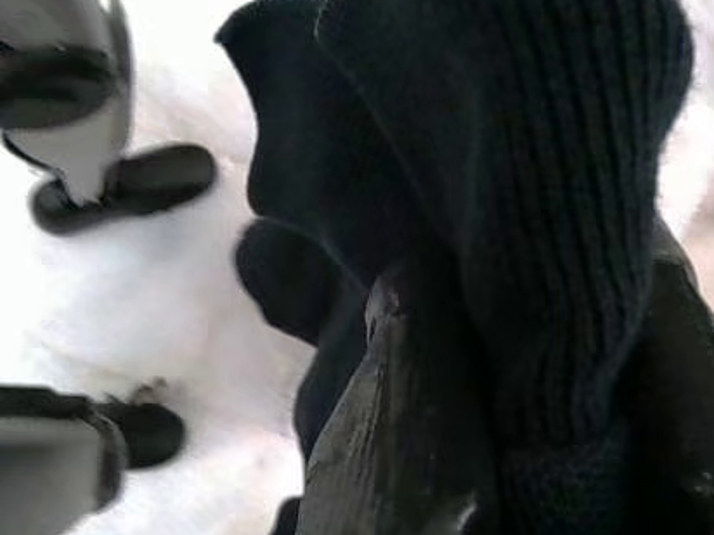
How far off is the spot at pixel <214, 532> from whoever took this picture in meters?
Approx. 0.755 meters

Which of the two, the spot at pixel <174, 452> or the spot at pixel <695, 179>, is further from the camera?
The spot at pixel <695, 179>

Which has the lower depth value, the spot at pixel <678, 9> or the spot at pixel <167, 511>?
The spot at pixel <678, 9>

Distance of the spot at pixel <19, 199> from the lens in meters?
Approx. 0.771 meters

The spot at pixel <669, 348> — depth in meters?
Approx. 0.060 meters

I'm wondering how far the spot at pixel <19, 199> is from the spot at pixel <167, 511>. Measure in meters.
Approx. 0.361 meters

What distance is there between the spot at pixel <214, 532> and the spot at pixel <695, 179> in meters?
Approx. 0.740 meters

